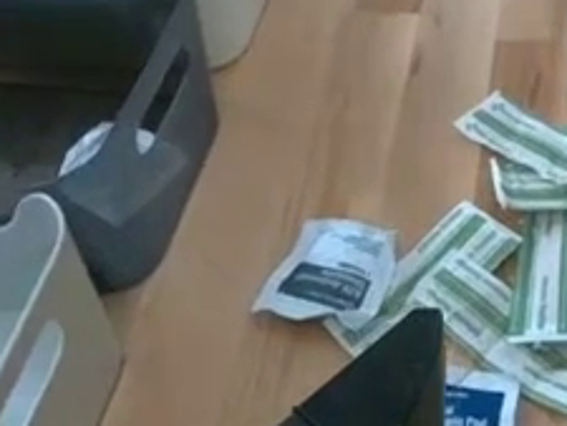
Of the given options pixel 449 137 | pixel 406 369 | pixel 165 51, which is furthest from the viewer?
pixel 449 137

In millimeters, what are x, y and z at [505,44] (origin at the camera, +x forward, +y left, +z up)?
(429, -119, 92)

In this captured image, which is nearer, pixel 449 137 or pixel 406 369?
pixel 406 369

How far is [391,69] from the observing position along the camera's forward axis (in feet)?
1.421

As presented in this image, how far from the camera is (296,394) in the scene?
0.326 metres

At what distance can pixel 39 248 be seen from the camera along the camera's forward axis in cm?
33.9

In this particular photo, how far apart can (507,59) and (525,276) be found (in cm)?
14.3

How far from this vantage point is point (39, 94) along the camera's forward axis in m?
0.472

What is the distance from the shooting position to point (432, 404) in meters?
0.087

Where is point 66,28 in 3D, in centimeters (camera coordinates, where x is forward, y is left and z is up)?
(44.0, 10.4, 9.2)

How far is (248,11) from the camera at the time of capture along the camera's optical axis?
46.0cm

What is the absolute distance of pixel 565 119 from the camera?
1.266ft

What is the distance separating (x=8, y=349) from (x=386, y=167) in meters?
0.189

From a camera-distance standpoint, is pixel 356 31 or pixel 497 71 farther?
pixel 356 31

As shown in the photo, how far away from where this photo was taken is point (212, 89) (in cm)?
45.1

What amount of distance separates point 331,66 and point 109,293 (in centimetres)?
16.4

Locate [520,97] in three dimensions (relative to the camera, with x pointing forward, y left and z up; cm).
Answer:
(40.2, -12.0, 5.9)

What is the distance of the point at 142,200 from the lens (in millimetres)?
367

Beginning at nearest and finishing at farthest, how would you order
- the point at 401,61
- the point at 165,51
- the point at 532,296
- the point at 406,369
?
the point at 406,369, the point at 532,296, the point at 165,51, the point at 401,61

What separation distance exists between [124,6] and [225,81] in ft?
0.208

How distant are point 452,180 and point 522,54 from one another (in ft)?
0.313

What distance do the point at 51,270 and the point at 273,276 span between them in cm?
9.8

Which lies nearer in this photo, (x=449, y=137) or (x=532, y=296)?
(x=532, y=296)
